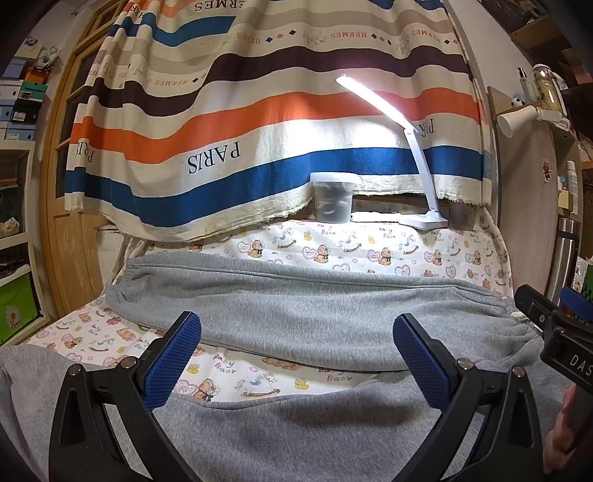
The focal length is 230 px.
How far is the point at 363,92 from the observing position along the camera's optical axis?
1.105 feet

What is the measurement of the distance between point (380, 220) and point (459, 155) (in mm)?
250

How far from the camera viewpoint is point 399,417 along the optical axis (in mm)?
150

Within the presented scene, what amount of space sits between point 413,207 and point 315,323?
1.463 ft

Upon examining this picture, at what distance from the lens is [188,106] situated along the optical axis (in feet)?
1.28

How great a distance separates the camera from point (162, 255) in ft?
1.41

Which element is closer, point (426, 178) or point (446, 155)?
point (446, 155)

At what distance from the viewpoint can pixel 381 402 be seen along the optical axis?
16.4 cm

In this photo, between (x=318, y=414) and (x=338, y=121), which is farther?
(x=338, y=121)

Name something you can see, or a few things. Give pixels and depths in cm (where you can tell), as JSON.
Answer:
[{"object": "lit white desk lamp", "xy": [424, 220], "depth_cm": 46.1}, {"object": "clear plastic tub", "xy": [332, 200]}, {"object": "striped blanket", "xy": [259, 130], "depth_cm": 41.4}, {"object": "bear-print sheet", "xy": [334, 252], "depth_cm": 46.1}]

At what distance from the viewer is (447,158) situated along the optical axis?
1.276 feet

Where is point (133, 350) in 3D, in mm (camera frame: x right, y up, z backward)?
(-232, -148, -239)

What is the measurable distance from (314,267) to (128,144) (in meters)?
0.48

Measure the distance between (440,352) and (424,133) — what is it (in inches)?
22.14

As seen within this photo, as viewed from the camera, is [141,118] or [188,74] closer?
[141,118]

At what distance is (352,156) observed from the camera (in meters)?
0.50

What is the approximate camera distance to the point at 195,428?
13.8 centimetres

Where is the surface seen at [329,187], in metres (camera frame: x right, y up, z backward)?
(0.071, 0.125, -0.466)
